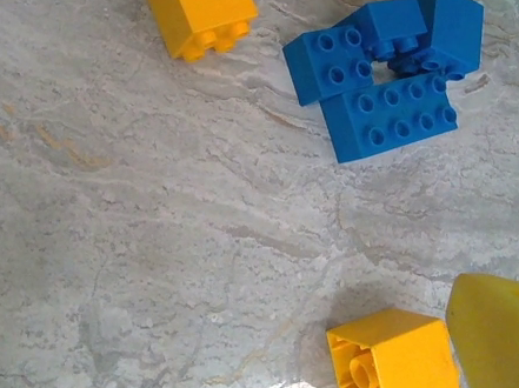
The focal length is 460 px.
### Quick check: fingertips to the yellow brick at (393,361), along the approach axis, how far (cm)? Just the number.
5.5

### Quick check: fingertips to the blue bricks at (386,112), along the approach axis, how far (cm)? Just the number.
13.3

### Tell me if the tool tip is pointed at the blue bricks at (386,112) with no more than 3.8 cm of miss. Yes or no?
No.

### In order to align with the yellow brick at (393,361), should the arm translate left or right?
right

